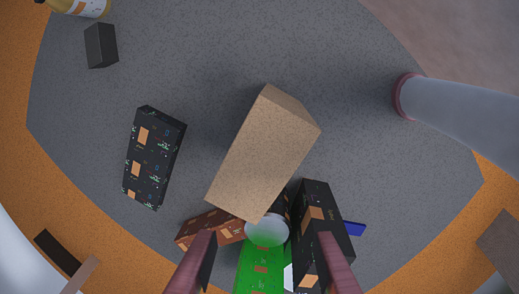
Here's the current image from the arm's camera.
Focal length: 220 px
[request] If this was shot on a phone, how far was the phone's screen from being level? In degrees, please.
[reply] 20 deg
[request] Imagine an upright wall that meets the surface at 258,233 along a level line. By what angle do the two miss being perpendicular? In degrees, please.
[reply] 0 deg
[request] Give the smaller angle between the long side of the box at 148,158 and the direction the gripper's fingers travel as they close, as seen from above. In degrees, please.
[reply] 64 deg
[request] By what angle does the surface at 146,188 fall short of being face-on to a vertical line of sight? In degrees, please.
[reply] 0 deg
